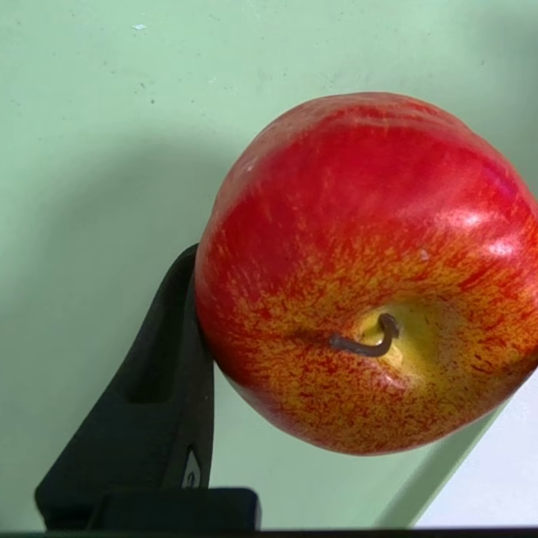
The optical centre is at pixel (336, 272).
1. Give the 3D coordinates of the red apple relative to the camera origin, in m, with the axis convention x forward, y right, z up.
0.075, 0.007, 0.008
